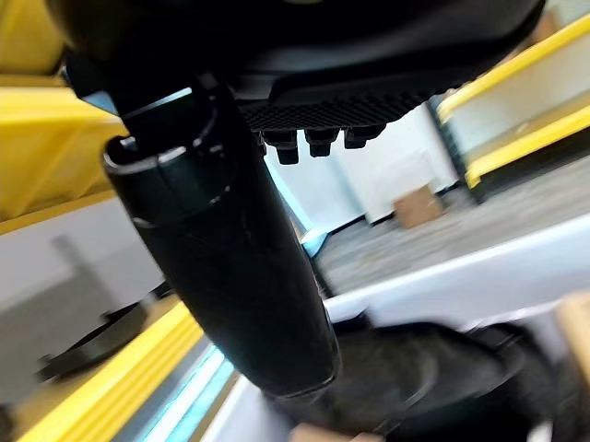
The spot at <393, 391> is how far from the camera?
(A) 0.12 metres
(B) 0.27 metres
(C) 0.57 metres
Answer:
(B) 0.27 metres
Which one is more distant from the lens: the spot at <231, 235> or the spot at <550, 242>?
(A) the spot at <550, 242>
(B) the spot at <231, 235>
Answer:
(A) the spot at <550, 242>
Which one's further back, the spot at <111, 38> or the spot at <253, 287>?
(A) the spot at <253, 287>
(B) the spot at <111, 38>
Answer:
(A) the spot at <253, 287>
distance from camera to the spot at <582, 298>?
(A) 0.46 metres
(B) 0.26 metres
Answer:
(B) 0.26 metres
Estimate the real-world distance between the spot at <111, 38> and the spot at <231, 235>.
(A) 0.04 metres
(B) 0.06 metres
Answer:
(A) 0.04 metres
